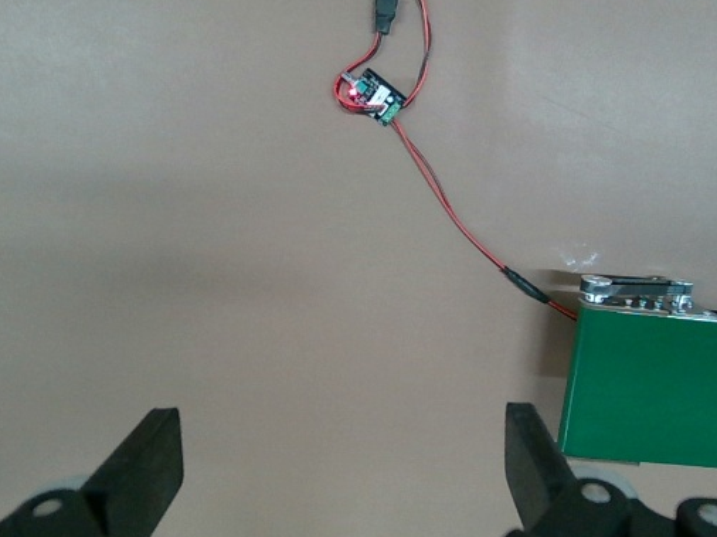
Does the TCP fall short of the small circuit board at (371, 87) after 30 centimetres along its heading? yes
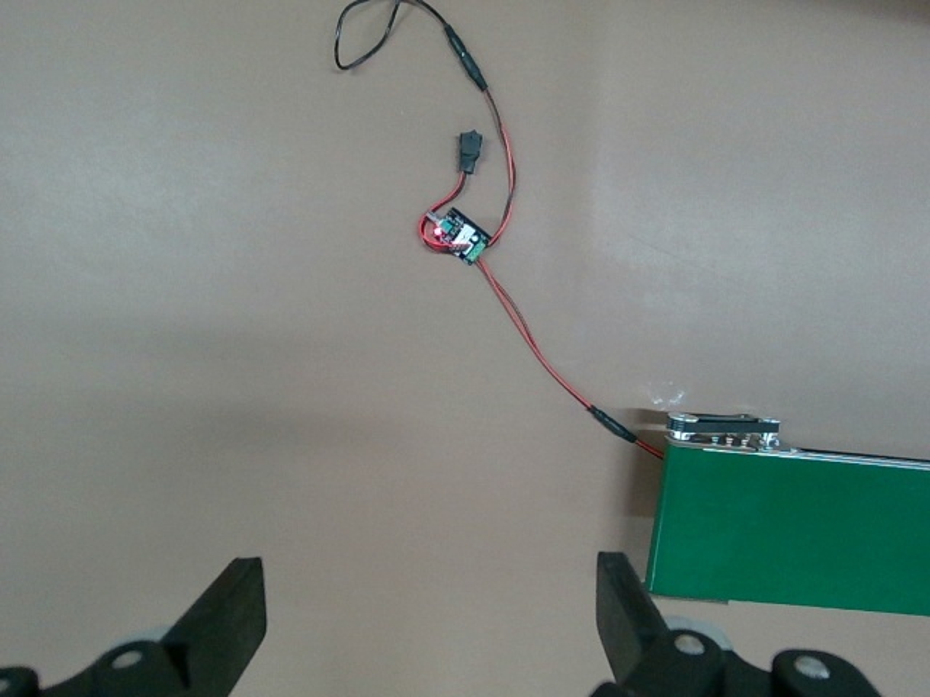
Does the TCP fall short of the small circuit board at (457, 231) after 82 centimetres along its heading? no
